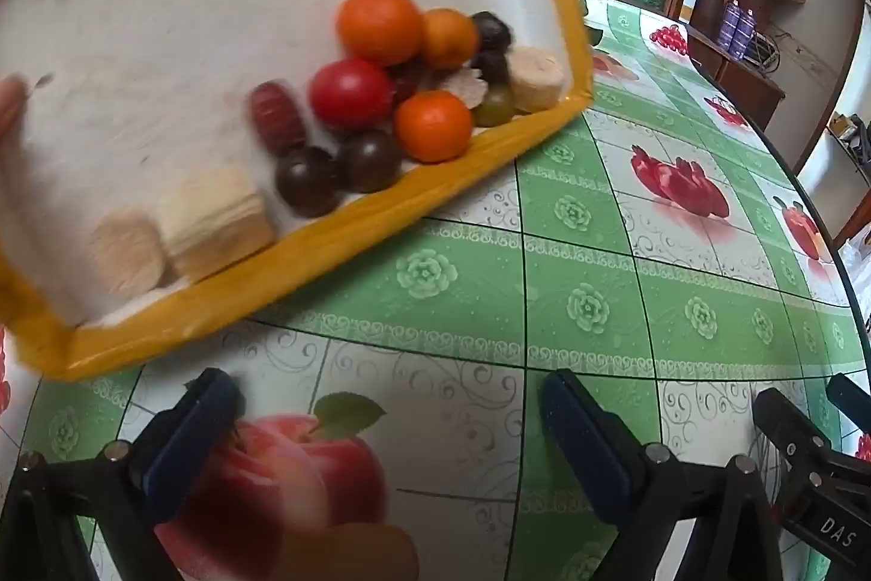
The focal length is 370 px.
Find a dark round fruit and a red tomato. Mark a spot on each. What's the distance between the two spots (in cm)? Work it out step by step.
Dark round fruit: pixel (307, 175), depth ≈ 12.5 cm
Red tomato: pixel (350, 94), depth ≈ 12.2 cm
Gap in the image plane ≈ 3.3 cm
Depth gap = 12.5 - 12.2 = 0.3 cm
Distance = √(gap in the image plane² + depth gap²) = √(3.3² + 0.3²) = 3.3 cm
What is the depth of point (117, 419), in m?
0.10
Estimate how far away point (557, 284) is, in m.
0.13
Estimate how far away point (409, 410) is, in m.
0.11
